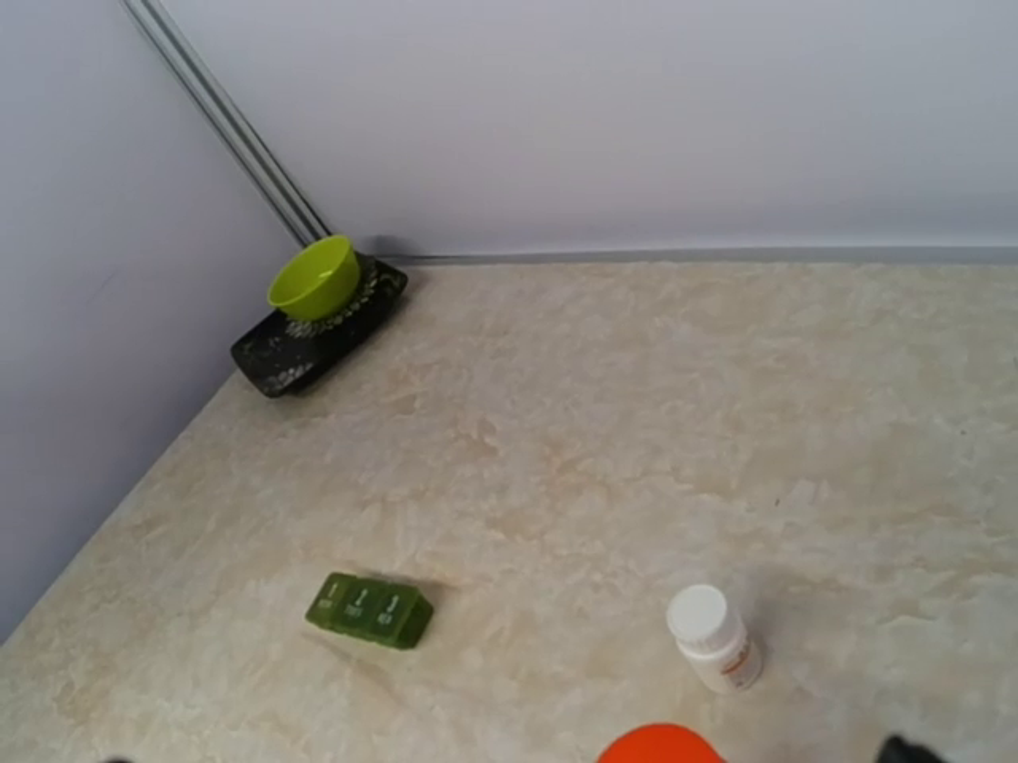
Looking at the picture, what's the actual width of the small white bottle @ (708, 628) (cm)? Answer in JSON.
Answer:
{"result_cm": 3.0}
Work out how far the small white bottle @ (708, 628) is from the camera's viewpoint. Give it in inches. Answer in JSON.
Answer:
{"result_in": 13.7}
